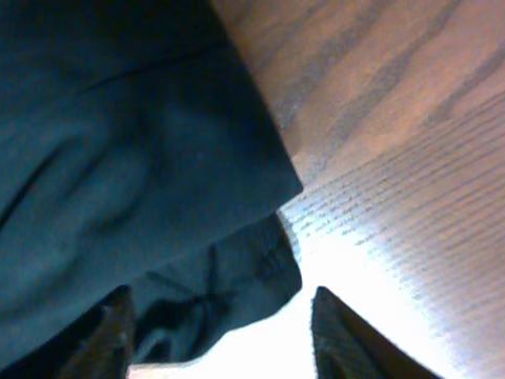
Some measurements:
end effector tip to the black cloth at x=89, y=158 distance ... 81 mm
